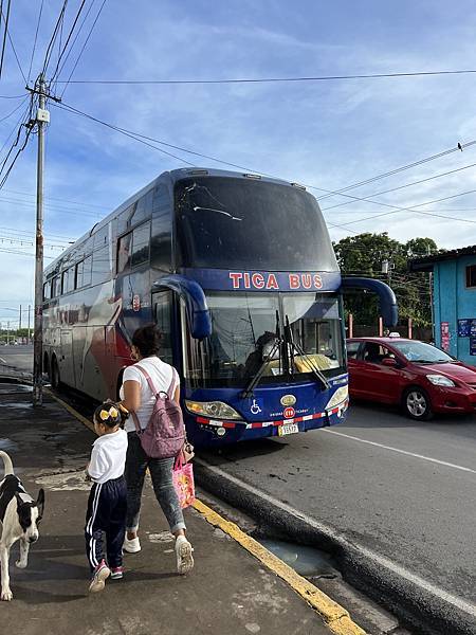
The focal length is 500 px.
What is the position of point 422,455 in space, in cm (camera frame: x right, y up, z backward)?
(250, -187, -685)

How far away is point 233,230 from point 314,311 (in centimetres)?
154

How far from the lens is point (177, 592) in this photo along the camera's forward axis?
3.27 metres

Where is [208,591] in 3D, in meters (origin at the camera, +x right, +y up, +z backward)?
(-0.19, -1.78, -3.29)

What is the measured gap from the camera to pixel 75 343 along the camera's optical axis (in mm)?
11312

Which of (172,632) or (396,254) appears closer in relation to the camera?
(172,632)

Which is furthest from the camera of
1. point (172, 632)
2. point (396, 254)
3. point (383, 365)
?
point (396, 254)

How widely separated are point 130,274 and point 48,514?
399cm

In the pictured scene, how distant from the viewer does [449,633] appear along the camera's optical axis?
2973 mm

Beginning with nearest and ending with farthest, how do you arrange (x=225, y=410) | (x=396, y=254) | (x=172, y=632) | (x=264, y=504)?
(x=172, y=632) → (x=264, y=504) → (x=225, y=410) → (x=396, y=254)

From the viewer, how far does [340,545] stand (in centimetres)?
407

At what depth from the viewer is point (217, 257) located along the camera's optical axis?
6266mm

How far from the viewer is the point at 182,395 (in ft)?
19.9

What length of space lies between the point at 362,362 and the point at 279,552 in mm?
7251

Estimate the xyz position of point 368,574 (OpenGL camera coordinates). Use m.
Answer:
(0.94, -1.84, -3.62)

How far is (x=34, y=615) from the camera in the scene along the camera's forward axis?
3012mm

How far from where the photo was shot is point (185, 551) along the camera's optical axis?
3.43m

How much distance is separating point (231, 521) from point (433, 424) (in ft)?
18.7

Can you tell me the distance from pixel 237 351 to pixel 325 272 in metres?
1.82

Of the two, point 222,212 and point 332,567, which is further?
point 222,212

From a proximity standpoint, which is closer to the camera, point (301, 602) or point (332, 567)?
point (301, 602)

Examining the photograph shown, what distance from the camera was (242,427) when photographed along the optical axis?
591 cm

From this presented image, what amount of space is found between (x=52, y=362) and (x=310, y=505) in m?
11.8
